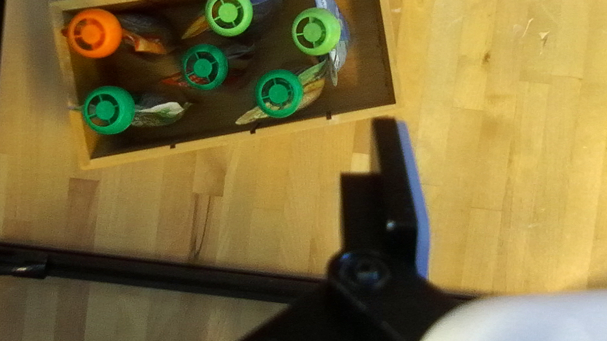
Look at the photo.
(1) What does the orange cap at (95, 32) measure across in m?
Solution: 0.036 meters
